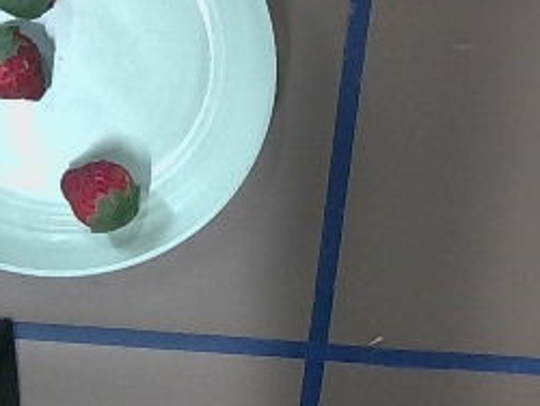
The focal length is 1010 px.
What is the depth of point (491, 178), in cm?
48.3
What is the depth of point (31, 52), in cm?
43.9
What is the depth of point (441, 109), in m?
0.473
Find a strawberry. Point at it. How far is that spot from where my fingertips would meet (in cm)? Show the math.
Where the fingertips would meet: at (319, 337), depth ≈ 15.9 cm
Strawberry: at (102, 191), depth ≈ 45.2 cm
Forward = object depth - fingertip depth = 45.2 - 15.9 = 29.3 cm
Right of the fingertips ≈ -7.6 cm
Down from the fingertips ≈ 0.6 cm
Straight-line distance = sqrt(forward^2 + right^2 + down^2) = sqrt(29.3^2 + (-7.6)^2 + 0.6^2) = 30.3 cm
